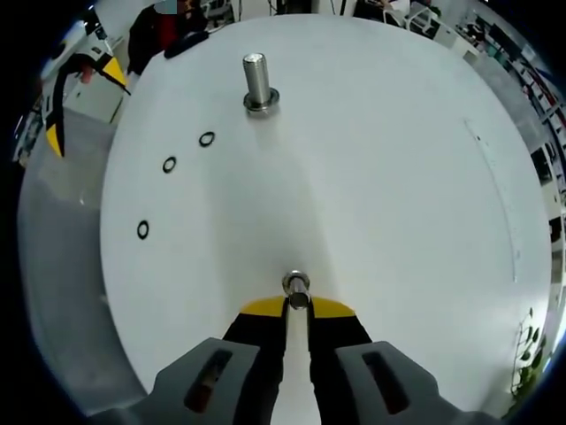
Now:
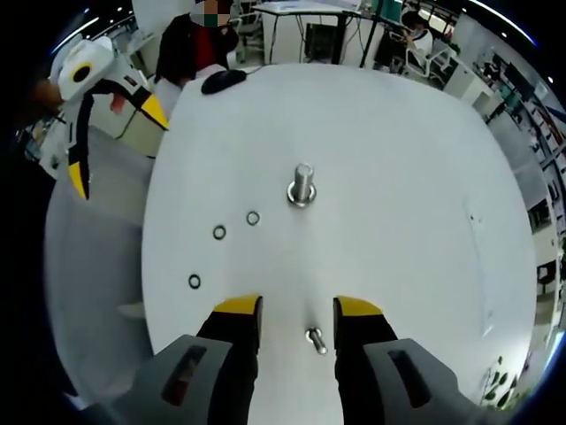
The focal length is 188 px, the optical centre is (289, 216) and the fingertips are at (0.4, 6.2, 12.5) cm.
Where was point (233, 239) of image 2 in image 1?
[184, 167]
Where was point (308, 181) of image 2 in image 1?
[262, 71]
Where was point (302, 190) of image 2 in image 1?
[258, 87]
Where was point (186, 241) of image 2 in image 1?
[137, 184]
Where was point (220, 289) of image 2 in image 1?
[171, 235]
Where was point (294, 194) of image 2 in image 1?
[251, 99]
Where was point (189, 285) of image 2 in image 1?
[138, 236]
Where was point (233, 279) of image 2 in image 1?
[185, 219]
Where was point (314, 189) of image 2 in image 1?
[277, 94]
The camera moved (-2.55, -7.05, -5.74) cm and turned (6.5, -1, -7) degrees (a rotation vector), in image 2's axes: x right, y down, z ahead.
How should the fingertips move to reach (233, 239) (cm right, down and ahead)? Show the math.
Match in image 1: (184, 167)
Lens distortion: too large to triangulate
Depth by eye ~ 22.6 cm
Right of the camera ~ -7.1 cm
Down from the camera ~ 2.9 cm
From the fingertips = (right, down, depth) - fingertips = (-7.1, 2.9, 22.6) - (0.4, 6.2, 12.5) = (-7.5, -3.3, 10.1) cm
Between the fingers? no
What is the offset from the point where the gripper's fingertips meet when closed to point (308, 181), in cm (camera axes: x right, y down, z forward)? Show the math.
Match in image 1: (262, 71)
Lens distortion: too large to triangulate
Depth by eye ~ 19.3 cm
Right of the camera = (x - centre x) * depth / focal length = (308 - 289) * 19.3 / 188 = 2.0 cm
Down from the camera = (y - centre y) * depth / focal length = (181 - 216) * 19.3 / 188 = -3.6 cm
From the fingertips = (right, down, depth) - fingertips = (2.0, -3.6, 19.3) - (0.4, 6.2, 12.5) = (1.6, -9.8, 6.8) cm
Between the fingers? no
